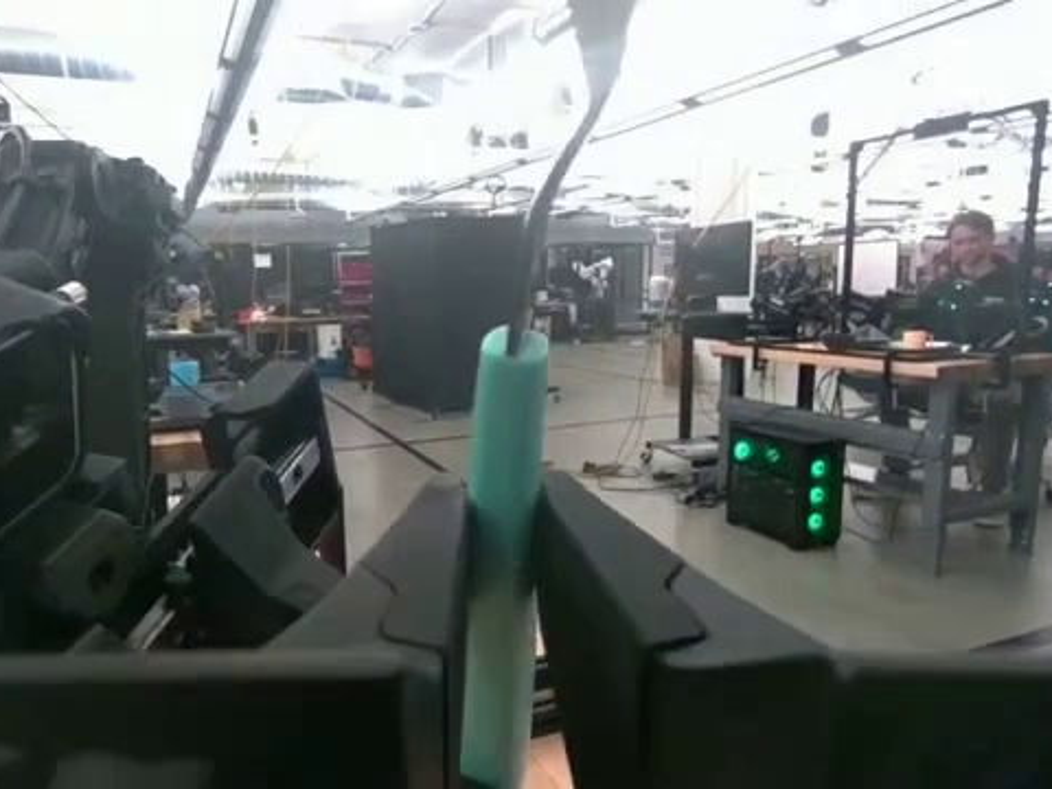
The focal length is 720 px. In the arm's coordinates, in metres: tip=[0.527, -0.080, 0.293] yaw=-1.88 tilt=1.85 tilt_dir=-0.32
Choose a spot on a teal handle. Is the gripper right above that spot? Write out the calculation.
Teal handle: pixel (502, 551)
Spot straight below the gripper: (514, 733)
Error right in the image ≈ -0.002 m
Error up in the image ≈ -0.012 m (measured in the arm's xy plane; from this camera angle, the point appears above the landing spot)
Image right, in the arm's axes = (cos(yaw), sin(yaw)) = (cos(-1.88), sin(-1.88)) = (-0.304, -0.953)
Image up, in the arm's axes = (-sin(yaw), cos(yaw)) = (0.953, -0.304)
Move = error right * image right + error up * image up = -0.002 * (-0.304, -0.953) + (-0.012) * (0.953, -0.304) = (-0.011, 0.006) m
Goal = tip + move = (0.527, -0.080) + (-0.011, 0.006) = (0.516, -0.074) m
Length of the move = sqrt((-0.011)^2 + 0.006^2) = 0.013 m
Lined up (within 0.02 m)? 0.013 < 0.02, so yes
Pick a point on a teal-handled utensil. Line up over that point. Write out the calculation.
Teal-handled utensil: pixel (507, 441)
Spot straight below the gripper: (514, 733)
Error right in the image ≈ -0.002 m
Error up in the image ≈ -0.013 m (measured in the arm's xy plane; from this camera angle, the point appears above the landing spot)
Image right, in the arm's axes = (cos(yaw), sin(yaw)) = (cos(-1.88), sin(-1.88)) = (-0.304, -0.953)
Image up, in the arm's axes = (-sin(yaw), cos(yaw)) = (0.953, -0.304)
Move = error right * image right + error up * image up = -0.002 * (-0.304, -0.953) + (-0.013) * (0.953, -0.304) = (-0.012, 0.006) m
Goal = tip + move = (0.527, -0.080) + (-0.012, 0.006) = (0.515, -0.074) m
Length of the move = sqrt((-0.012)^2 + 0.006^2) = 0.013 m
Lined up before moving (within 0.02 m)? 0.013 < 0.02, so yes
